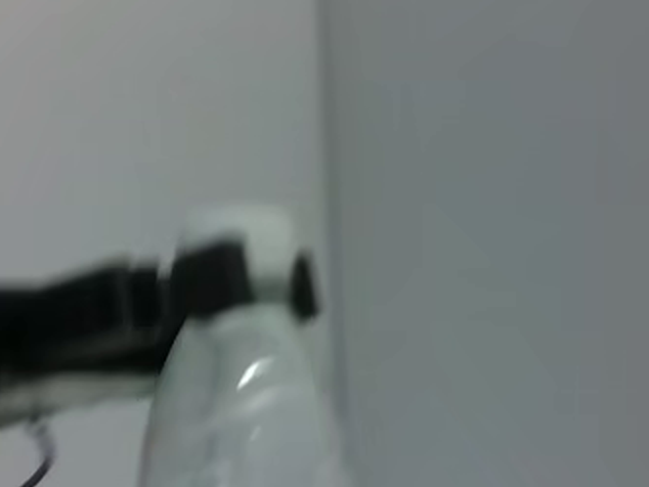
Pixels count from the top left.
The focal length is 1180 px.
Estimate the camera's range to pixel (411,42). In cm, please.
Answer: ~80.5 centimetres
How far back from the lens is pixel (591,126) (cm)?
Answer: ~63.8 centimetres
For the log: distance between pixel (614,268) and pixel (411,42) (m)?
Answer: ~0.253 metres
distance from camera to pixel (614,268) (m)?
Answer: ~0.622 metres
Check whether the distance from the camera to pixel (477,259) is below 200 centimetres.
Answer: yep
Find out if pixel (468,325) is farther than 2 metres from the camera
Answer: nope
